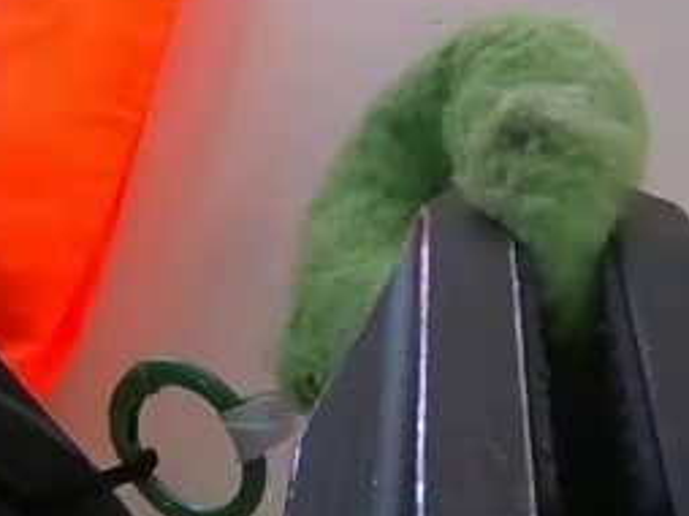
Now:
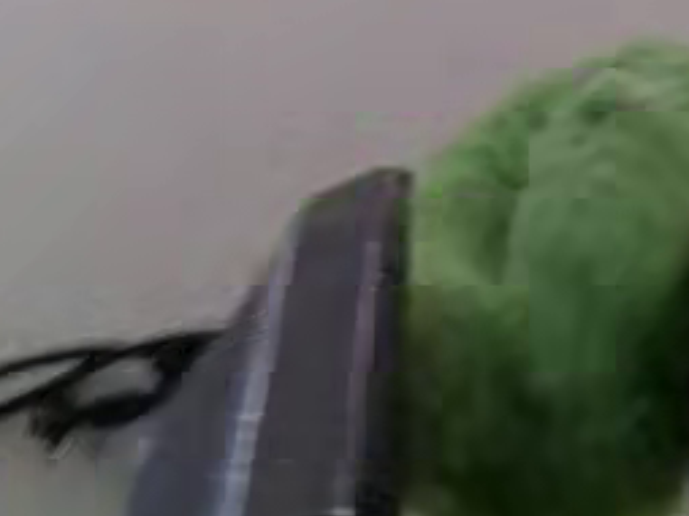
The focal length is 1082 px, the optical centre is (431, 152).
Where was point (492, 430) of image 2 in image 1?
moved
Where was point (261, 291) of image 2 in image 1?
on the gripper
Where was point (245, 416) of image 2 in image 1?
on the gripper
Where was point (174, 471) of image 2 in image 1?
on the gripper
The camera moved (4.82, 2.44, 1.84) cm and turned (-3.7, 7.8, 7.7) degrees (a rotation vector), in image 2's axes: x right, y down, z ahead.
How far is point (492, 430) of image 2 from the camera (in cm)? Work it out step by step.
In image 1: it moved, so can't triangulate
Depth by eye ~ 8.0 cm
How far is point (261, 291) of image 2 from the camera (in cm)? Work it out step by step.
In image 1: it moves with the camera, so can't triangulate
Depth by eye ~ 7.6 cm
